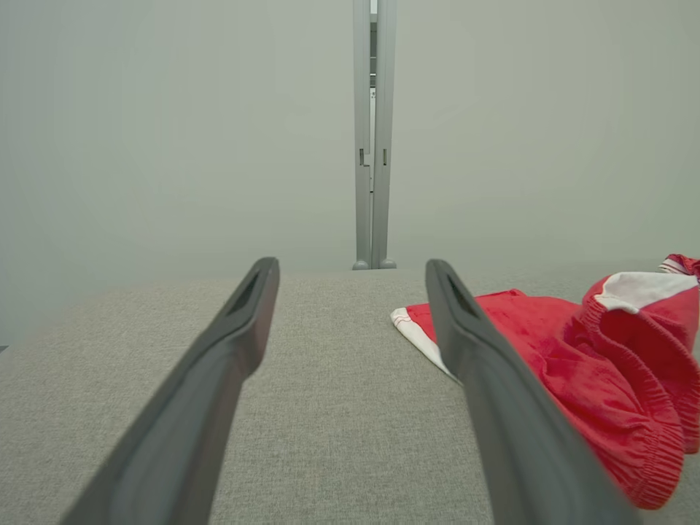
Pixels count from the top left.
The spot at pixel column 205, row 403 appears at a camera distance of 6.5cm.
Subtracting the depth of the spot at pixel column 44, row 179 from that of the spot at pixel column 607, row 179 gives 12.7cm.
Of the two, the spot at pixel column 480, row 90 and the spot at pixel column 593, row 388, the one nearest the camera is the spot at pixel column 593, row 388.
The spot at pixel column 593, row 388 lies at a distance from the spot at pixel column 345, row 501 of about 17.8cm.
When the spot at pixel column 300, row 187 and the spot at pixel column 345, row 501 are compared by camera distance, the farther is the spot at pixel column 300, row 187.
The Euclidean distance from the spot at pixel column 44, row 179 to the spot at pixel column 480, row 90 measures 94.6cm.
